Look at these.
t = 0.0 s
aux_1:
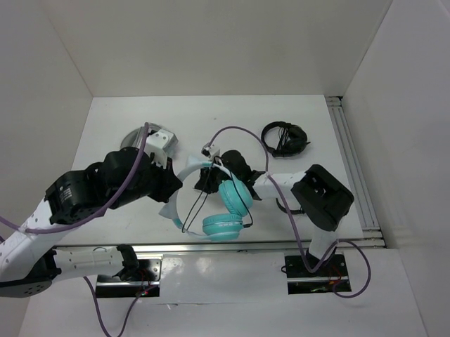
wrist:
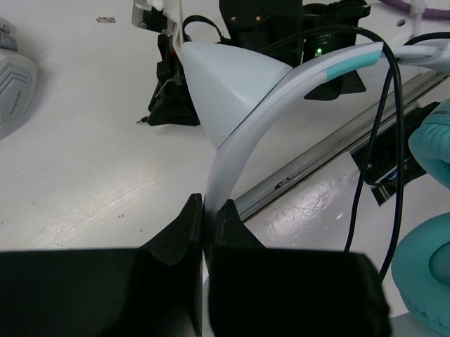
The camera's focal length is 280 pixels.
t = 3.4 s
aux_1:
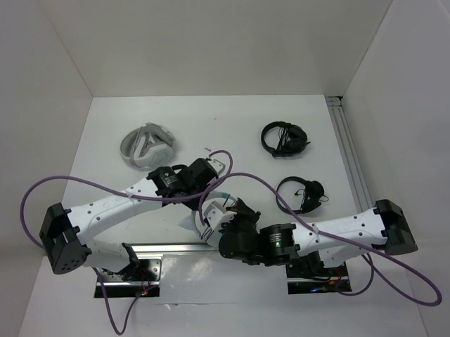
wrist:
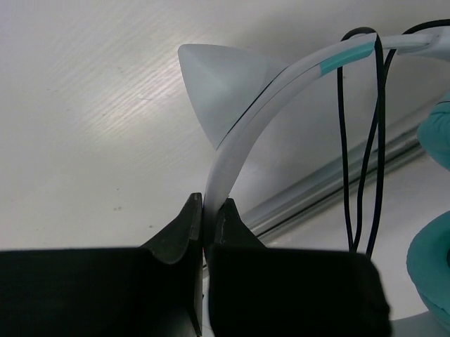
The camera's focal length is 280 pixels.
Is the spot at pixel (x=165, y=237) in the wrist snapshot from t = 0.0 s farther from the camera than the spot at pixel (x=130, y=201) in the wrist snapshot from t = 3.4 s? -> no
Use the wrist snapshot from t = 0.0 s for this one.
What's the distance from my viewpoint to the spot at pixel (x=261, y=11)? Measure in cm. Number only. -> 23.3
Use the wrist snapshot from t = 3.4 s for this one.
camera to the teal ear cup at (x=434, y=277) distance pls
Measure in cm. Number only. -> 14.6
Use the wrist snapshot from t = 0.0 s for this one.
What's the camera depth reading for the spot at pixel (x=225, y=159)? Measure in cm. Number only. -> 11.8
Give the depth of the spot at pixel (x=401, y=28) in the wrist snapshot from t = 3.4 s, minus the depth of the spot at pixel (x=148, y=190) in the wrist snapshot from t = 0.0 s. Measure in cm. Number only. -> -23.7
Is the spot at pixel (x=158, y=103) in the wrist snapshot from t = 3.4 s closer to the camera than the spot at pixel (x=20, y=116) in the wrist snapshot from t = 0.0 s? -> yes
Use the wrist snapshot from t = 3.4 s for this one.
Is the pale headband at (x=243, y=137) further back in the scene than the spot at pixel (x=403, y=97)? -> no
